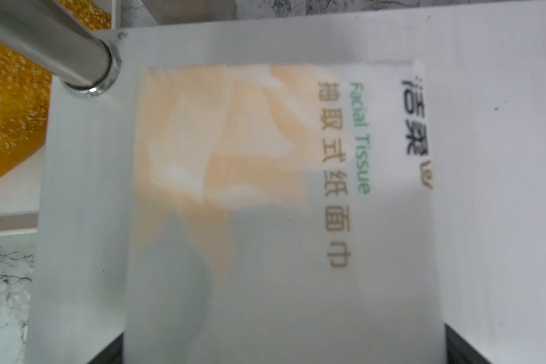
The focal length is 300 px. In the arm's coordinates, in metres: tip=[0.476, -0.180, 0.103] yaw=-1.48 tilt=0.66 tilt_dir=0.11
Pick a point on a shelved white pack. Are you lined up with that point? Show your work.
Shelved white pack: pixel (285, 196)
Where the gripper would land if it went straight down: (283, 313)
Gap right in the image ≈ 0.001 m
Gap up in the image ≈ 0.038 m
Image right, in the arm's axes = (cos(yaw), sin(yaw)) = (cos(-1.48), sin(-1.48)) = (0.091, -0.996)
Image up, in the arm's axes = (-sin(yaw), cos(yaw)) = (0.996, 0.091)
Move = gap right × image right + gap up × image up = 0.001 × (0.091, -0.996) + 0.038 × (0.996, 0.091) = (0.038, 0.002) m
New position = tip + move = (0.476, -0.180) + (0.038, 0.002) = (0.514, -0.178) m
Distance to move = √(0.038² + 0.002²) = 0.038 m
Lined up (within 0.02 m)? 0.038 ≥ 0.02, so no
